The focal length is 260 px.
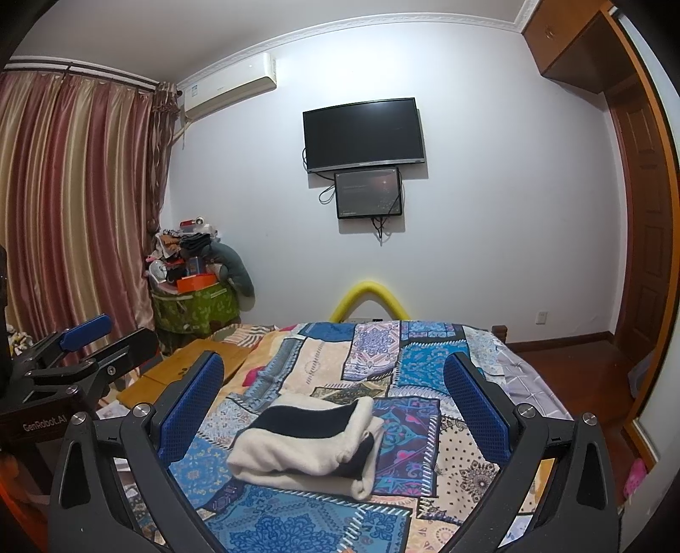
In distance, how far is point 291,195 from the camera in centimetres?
168.7

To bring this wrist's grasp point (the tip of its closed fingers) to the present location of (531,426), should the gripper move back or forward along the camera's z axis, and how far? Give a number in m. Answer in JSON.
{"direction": "back", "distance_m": 0.077}

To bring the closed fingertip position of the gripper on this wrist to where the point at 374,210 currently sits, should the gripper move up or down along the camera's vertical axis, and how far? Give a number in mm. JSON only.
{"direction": "up", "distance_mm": 461}

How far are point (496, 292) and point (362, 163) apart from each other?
1.183m

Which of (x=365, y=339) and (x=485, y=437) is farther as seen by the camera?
(x=365, y=339)

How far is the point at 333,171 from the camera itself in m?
1.557

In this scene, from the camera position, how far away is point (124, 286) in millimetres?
1399

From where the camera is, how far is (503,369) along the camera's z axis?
2.028ft

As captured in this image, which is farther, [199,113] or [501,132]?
[199,113]

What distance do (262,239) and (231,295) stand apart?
1.556 feet

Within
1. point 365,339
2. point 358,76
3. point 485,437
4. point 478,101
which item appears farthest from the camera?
point 358,76

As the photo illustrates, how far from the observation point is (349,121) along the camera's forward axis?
1397 millimetres

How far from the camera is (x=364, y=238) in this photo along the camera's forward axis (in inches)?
64.21

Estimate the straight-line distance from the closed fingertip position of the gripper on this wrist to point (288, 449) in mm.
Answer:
274

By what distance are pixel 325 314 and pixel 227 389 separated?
114.3 centimetres

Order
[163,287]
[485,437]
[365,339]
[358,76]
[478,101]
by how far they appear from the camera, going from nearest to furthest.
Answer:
[485,437]
[365,339]
[478,101]
[358,76]
[163,287]

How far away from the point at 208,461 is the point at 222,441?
7.0 cm

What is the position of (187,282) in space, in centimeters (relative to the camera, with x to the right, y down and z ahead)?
(-93.2, 0.2, 151.6)

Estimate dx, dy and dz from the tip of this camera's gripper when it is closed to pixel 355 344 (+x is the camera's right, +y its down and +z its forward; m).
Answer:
(0.077, 0.174, 0.747)

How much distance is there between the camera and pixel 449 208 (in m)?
1.451

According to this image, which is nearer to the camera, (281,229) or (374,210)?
(374,210)

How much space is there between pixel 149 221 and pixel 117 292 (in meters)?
0.679

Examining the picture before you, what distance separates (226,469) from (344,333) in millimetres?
665

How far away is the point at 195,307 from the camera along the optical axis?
1.532 meters

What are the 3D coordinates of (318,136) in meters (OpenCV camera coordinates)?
(-0.085, -0.916, 1.469)

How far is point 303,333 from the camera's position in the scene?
967mm

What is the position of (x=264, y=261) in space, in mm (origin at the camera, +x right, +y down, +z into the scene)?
(-481, -147, 1843)
